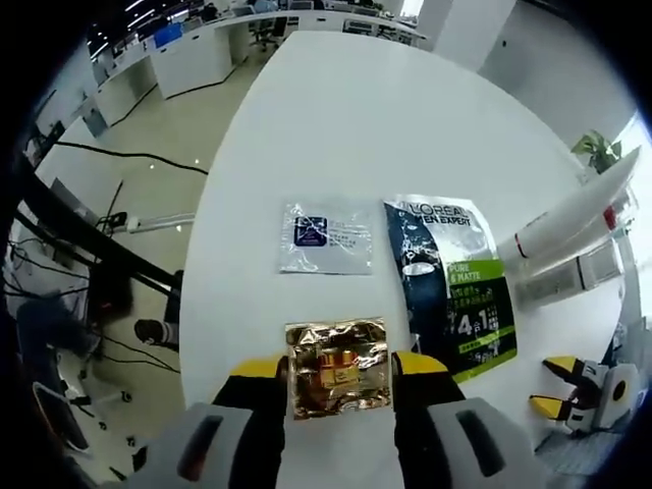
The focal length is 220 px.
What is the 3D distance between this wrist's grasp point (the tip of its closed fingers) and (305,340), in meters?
0.016

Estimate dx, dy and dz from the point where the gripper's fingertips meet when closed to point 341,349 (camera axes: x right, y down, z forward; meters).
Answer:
(0.006, 0.007, 0.000)

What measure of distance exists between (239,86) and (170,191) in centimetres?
133.4

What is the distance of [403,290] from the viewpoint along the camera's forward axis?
0.145 metres

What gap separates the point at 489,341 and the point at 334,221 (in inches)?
6.39

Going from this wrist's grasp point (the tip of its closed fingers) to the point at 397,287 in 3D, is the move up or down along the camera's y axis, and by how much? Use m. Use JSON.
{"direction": "up", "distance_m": 0.029}

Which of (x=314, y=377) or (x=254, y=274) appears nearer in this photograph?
(x=314, y=377)

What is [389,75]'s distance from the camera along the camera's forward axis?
0.286 m

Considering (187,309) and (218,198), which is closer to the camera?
(187,309)

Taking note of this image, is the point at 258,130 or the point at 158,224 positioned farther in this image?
the point at 158,224

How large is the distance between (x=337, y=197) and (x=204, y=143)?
148.8cm

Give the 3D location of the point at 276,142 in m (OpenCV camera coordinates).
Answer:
(-0.058, -0.112, 0.182)

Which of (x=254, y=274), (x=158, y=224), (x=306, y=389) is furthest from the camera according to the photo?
(x=158, y=224)

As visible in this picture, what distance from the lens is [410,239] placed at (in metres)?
0.153

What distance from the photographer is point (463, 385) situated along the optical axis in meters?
0.124

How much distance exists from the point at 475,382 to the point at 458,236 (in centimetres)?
12.5

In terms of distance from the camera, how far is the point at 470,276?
0.151m

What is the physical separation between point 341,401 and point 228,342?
3.20 inches

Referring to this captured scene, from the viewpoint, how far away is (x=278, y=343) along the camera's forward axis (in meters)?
0.123

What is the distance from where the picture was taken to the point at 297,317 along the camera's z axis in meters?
0.131

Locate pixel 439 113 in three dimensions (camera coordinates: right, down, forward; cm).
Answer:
(16.2, -22.4, 25.1)

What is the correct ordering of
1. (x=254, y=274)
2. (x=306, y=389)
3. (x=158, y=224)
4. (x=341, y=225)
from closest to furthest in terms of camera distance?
(x=306, y=389) < (x=254, y=274) < (x=341, y=225) < (x=158, y=224)

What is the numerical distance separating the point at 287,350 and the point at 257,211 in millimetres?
102

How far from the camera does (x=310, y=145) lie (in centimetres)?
18.4

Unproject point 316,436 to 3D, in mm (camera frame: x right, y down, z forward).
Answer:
(-13, 116, 103)

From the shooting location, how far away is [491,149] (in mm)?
244

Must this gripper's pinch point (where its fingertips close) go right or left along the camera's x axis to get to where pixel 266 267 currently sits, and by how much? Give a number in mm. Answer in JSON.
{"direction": "left", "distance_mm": 44}
